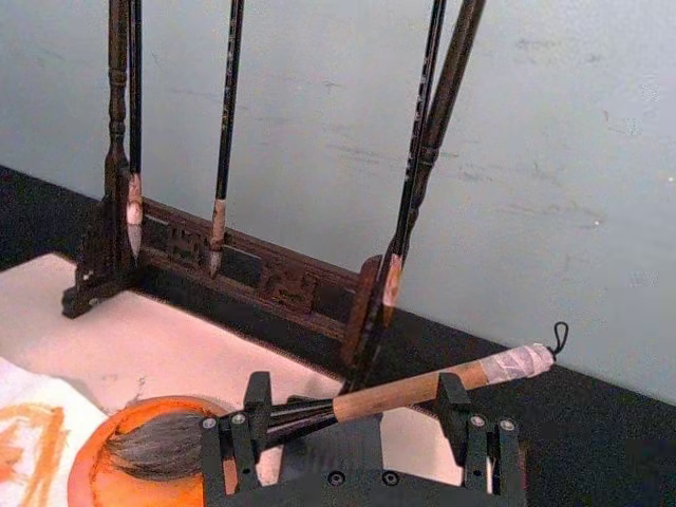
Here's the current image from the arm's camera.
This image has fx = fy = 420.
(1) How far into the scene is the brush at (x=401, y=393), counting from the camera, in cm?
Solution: 21.6 cm.
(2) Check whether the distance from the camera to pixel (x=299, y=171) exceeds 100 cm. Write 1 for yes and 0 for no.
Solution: 0
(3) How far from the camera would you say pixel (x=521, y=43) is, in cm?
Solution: 35.3 cm.
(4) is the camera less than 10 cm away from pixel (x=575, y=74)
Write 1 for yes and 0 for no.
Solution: 0
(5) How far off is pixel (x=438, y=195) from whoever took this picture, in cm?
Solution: 42.4 cm.
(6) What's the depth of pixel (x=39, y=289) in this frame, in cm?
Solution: 39.0 cm.
